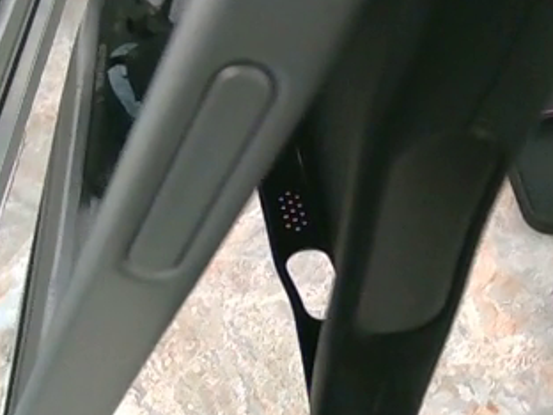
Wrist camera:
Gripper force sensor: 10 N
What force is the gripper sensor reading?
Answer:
10 N
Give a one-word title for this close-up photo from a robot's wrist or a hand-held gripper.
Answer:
Gripper
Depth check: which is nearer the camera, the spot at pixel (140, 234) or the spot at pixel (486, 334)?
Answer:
The closer one is the spot at pixel (140, 234).
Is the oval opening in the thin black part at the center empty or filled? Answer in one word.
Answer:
Empty
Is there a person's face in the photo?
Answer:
No, there isn't.
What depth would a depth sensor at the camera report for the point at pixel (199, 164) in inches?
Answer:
Roughly 2.4in.
